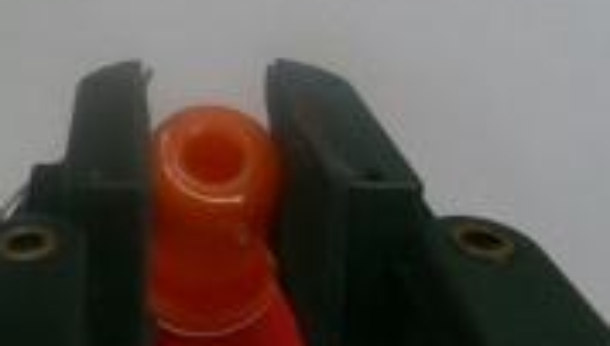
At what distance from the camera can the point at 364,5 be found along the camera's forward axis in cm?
20.2

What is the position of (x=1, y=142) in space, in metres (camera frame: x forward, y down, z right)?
(0.159, -0.006, -0.068)

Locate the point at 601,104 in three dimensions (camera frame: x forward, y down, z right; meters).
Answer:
(0.189, -0.017, 0.067)

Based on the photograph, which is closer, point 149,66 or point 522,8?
point 149,66

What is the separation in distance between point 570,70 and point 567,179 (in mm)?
35

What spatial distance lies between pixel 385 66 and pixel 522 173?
0.039m

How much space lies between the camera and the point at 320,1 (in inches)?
7.90

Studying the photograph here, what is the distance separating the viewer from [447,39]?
7.77 inches

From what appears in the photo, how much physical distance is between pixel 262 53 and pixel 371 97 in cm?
2.9

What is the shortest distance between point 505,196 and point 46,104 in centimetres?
10.3

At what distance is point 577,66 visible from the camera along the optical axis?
0.196 metres

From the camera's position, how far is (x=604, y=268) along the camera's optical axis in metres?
0.161

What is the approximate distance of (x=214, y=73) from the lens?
18.0cm

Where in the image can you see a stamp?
[207, 190]

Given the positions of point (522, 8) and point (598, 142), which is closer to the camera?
point (598, 142)

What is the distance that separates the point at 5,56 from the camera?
0.174 meters

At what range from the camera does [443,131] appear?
0.582ft
